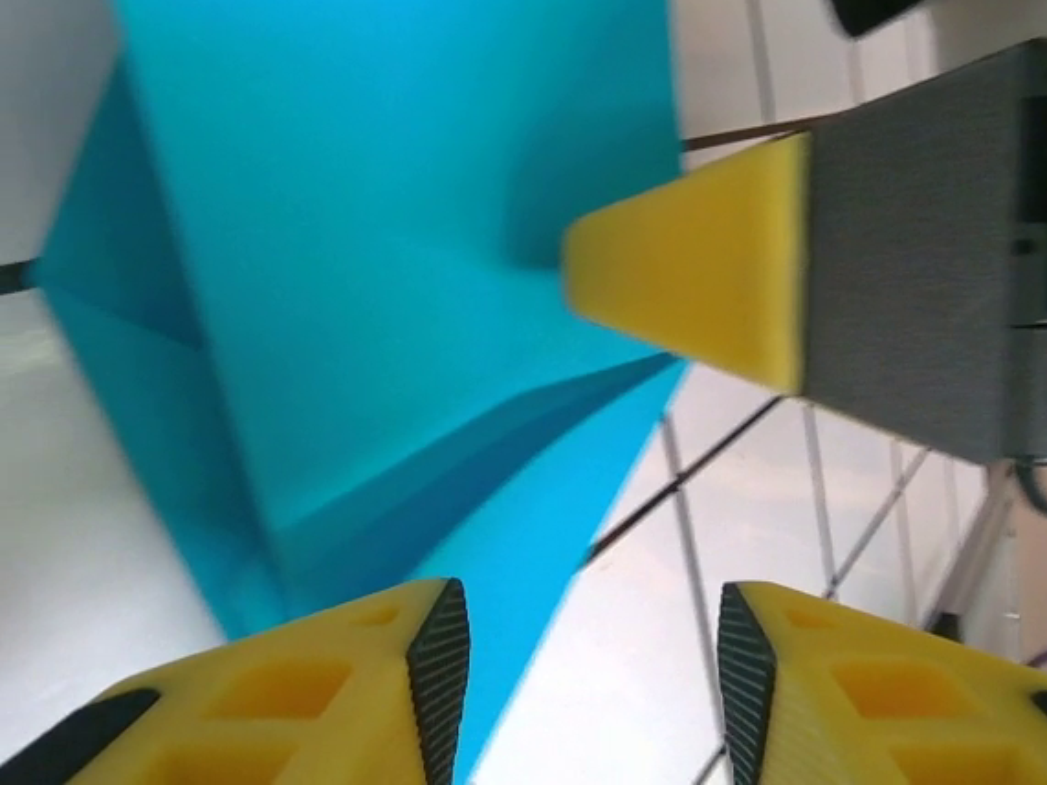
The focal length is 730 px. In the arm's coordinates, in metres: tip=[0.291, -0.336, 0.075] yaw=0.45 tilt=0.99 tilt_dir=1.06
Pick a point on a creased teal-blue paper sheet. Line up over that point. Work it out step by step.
Creased teal-blue paper sheet: pixel (363, 110)
Going straight down, the gripper lands at: (389, 560)
Error right in the picture ≈ -0.011 m
Error up in the picture ≈ 0.071 m
Picture right, in the arm's axes = (cos(yaw), sin(yaw)) = (cos(0.45), sin(0.45)) = (0.900, 0.435)
Picture up, in the arm's axes = (-sin(yaw), cos(yaw)) = (-0.435, 0.900)
Move = error right * picture right + error up * picture up = -0.011 * (0.900, 0.435) + 0.071 * (-0.435, 0.900) = (-0.041, 0.059) m
Goal = tip + move = (0.291, -0.336) + (-0.041, 0.059) = (0.250, -0.277) m
Length of the move = sqrt((-0.041)^2 + 0.059^2) = 0.072 m
Already lined up (within 0.02 m)? 0.072 >= 0.02, so no
